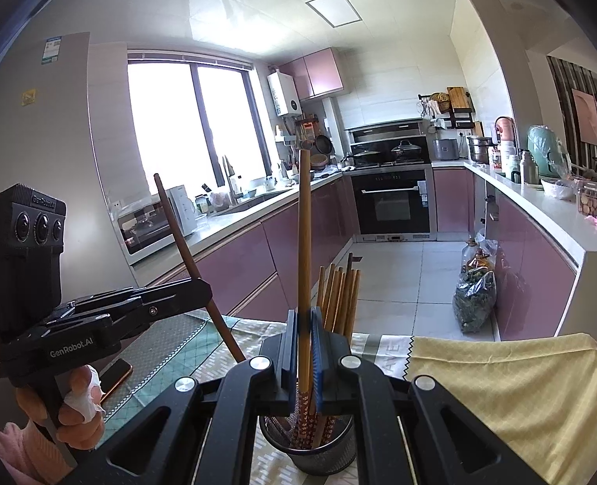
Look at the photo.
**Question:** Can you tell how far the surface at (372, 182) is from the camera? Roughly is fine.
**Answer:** around 7 ft

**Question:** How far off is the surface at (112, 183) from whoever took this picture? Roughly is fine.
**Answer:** around 3 ft

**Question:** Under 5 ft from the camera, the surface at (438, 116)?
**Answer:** no

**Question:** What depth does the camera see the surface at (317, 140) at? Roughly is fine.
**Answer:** around 9 ft

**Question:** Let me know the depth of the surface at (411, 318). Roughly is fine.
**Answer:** around 4 ft

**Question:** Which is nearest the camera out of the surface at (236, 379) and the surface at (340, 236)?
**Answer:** the surface at (236, 379)

